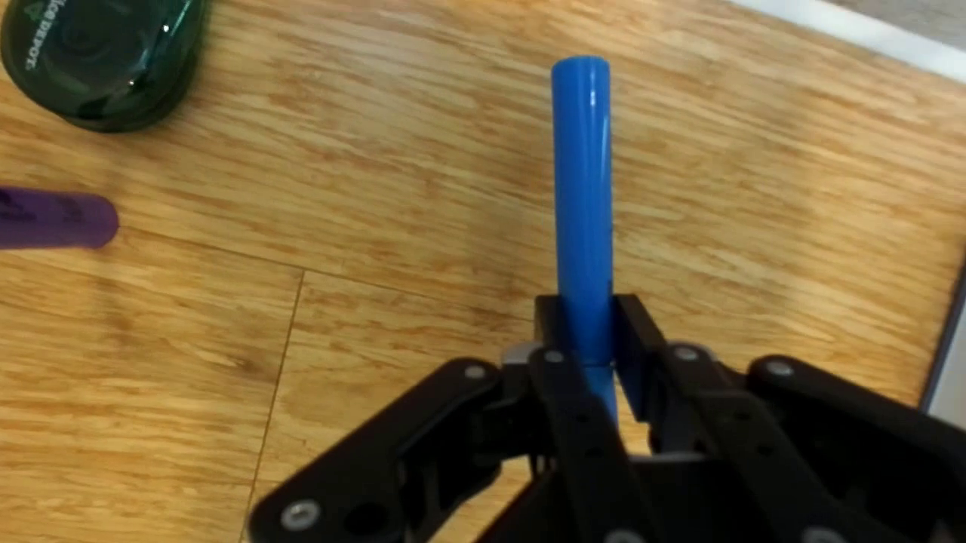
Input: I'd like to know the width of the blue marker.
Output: 0.6 inches
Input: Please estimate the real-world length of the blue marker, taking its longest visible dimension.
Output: 3.6 inches
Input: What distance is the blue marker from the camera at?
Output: 6.2 inches
